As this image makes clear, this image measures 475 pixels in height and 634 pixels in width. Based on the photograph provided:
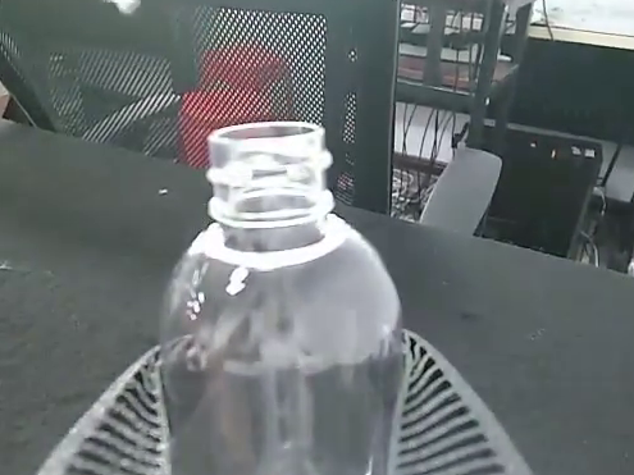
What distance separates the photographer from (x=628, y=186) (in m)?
1.847

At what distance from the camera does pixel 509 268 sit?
415 millimetres

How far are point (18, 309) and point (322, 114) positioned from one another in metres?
0.308

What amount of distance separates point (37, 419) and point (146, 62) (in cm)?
38.0

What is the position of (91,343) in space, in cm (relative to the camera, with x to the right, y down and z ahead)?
(-13.3, 6.3, 34.5)

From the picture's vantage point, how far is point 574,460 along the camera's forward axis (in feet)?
0.923

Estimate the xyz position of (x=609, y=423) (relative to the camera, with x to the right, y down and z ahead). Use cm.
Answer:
(15.1, 9.6, 30.1)

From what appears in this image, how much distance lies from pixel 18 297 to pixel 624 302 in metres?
0.398

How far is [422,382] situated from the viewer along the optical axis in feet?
0.401

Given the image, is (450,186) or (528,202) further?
(528,202)

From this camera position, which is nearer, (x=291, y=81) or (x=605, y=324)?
(x=605, y=324)

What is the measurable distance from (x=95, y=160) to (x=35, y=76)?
6.23 inches

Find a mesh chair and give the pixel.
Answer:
[237,69]

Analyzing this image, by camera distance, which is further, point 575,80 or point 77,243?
point 575,80

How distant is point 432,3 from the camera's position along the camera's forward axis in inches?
53.29

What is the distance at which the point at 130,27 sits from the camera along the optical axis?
0.548 metres

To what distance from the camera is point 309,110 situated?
1.799ft

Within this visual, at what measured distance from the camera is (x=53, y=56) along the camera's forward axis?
0.604 metres
